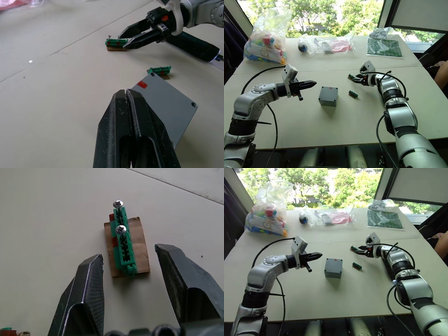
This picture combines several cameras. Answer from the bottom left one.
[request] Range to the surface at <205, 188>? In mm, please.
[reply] 124 millimeters.
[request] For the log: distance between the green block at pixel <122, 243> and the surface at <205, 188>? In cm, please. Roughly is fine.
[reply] That's roughly 8 centimeters.
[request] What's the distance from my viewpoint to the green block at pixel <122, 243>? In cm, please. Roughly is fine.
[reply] The camera is 10 centimeters from the green block at pixel <122, 243>.
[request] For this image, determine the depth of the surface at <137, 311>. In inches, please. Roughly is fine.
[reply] Around 4 inches.
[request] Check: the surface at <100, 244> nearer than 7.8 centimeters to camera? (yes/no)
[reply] no
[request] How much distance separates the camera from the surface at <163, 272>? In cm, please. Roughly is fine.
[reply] I'd estimate 9 centimeters.
